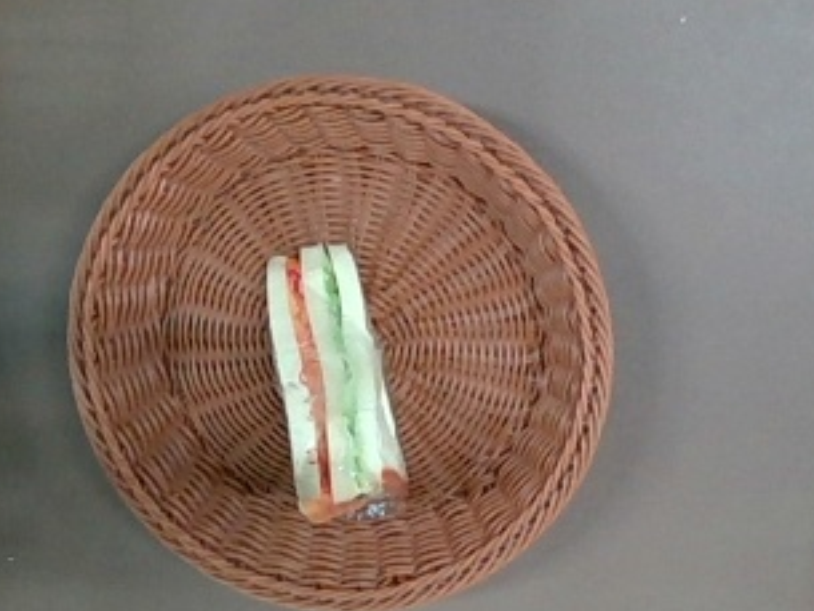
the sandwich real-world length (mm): 148
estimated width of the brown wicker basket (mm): 292
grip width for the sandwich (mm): 50
